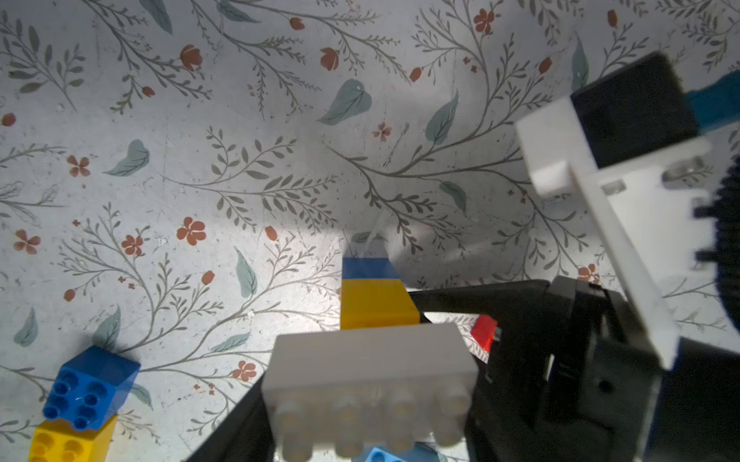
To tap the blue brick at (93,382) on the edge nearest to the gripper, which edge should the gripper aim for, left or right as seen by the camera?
Right
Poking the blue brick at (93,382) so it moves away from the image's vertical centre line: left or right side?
Right
